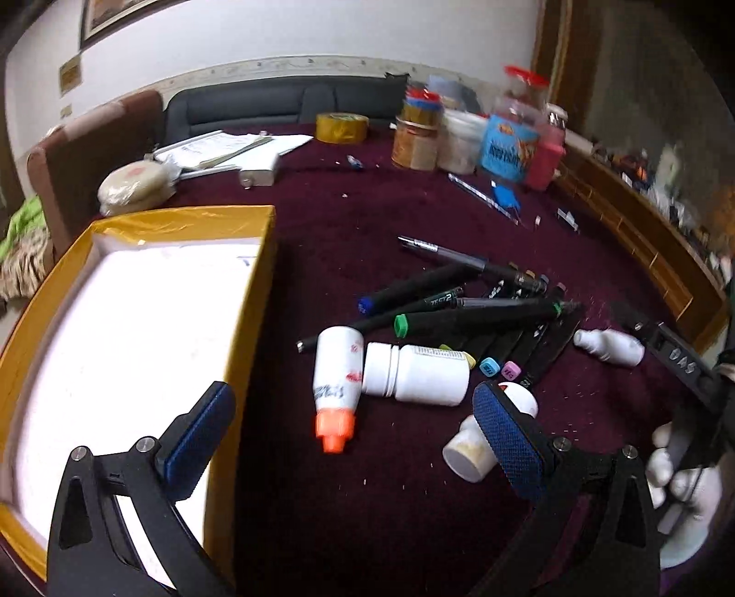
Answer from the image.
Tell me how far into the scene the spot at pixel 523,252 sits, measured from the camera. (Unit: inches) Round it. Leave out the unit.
12
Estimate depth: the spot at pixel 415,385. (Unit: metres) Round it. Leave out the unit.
0.15
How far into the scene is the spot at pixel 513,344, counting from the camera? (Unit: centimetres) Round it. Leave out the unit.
19
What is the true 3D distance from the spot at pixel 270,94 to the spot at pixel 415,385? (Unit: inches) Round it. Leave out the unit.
60
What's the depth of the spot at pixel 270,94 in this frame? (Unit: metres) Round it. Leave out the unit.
1.11
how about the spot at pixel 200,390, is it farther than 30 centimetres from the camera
No.
